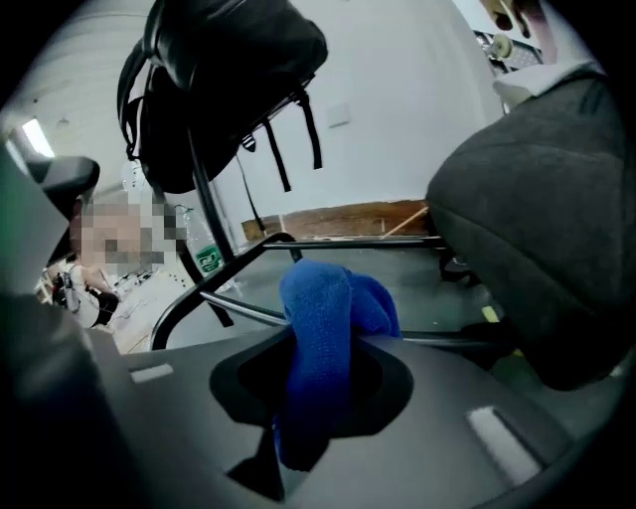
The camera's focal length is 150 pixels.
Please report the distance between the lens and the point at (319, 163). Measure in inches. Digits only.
10.2
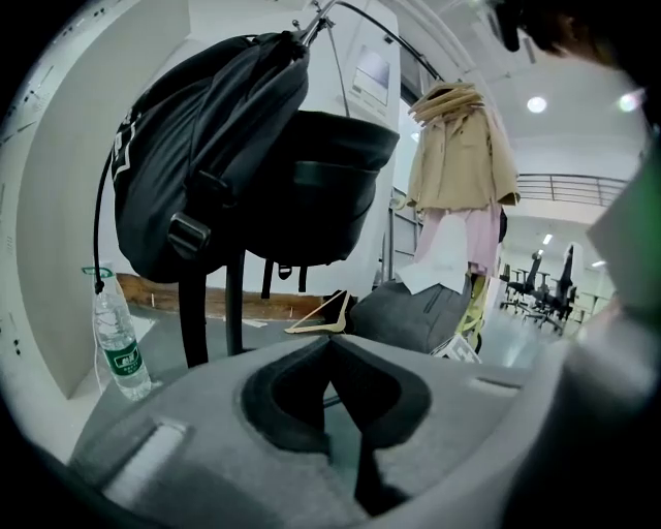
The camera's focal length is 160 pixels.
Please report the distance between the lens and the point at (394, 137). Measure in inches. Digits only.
6.4
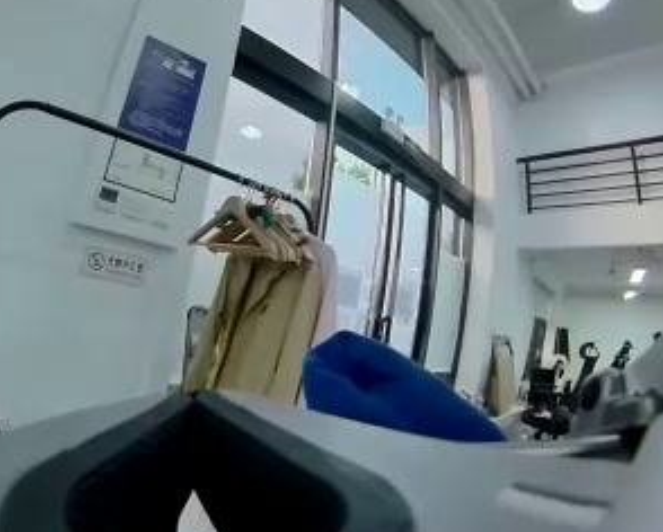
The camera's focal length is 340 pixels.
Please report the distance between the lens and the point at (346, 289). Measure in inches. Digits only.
101.4
